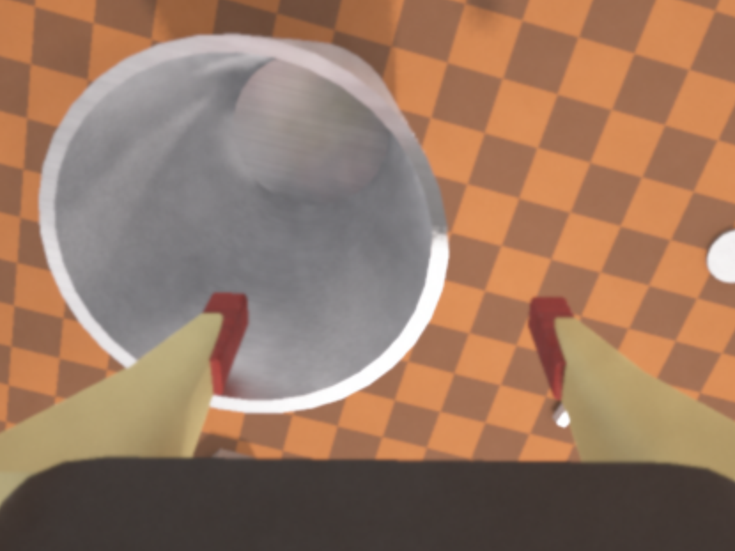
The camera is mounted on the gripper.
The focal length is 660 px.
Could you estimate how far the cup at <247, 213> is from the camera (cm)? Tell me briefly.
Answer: The cup at <247, 213> sits 21.0 cm from the camera.
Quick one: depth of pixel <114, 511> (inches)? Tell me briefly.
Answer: Looking through the camera, pixel <114, 511> is about 2.9 in away.
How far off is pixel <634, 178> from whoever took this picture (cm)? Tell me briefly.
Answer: Seen from the camera, pixel <634, 178> lies at a depth of 22.0 cm.
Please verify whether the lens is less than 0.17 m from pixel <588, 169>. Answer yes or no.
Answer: no
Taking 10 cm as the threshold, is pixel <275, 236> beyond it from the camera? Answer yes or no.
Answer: yes
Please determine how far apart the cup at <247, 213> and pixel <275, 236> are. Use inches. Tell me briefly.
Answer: The 3D distance between the cup at <247, 213> and pixel <275, 236> comes to 0.5 in.
